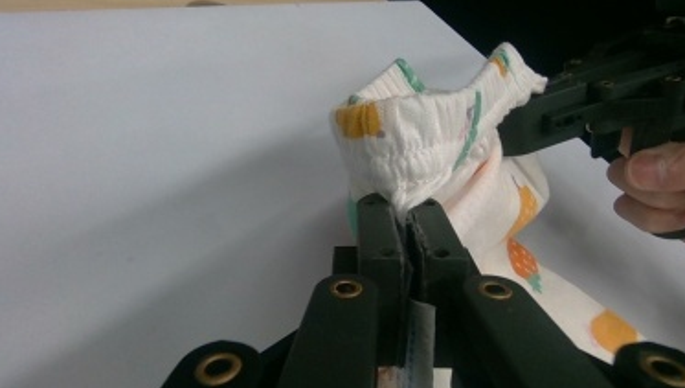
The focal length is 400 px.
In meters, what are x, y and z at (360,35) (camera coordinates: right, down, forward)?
(0.015, -0.123, 0.310)

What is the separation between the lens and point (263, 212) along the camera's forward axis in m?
0.164

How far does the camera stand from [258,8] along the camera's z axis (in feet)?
0.882

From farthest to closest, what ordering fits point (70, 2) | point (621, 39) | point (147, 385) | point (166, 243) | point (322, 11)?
point (322, 11) → point (70, 2) → point (621, 39) → point (166, 243) → point (147, 385)

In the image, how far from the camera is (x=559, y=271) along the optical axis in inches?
8.86

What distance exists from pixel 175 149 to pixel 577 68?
0.184 metres

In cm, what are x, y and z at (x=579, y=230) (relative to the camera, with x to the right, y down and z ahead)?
(16.3, 2.5, 26.5)

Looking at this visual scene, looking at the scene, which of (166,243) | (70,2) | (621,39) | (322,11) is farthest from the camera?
(322,11)

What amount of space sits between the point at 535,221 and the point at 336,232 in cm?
14.6

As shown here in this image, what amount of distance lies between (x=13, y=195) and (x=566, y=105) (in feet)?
0.664

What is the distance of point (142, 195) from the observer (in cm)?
14.7

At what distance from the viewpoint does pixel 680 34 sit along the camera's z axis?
0.559 feet

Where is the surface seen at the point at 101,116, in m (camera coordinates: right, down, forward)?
(-0.096, -0.031, 0.162)

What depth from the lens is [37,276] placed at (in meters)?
0.116

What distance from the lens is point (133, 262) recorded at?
0.130 m

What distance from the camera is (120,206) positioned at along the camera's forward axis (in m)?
0.141

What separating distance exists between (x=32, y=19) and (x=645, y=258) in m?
0.393

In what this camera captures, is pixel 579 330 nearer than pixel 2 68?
No

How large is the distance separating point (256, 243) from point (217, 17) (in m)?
0.158

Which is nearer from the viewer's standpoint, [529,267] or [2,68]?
[2,68]

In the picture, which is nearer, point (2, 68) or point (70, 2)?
point (2, 68)

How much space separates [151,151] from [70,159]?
0.027 m

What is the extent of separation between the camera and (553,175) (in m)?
0.301
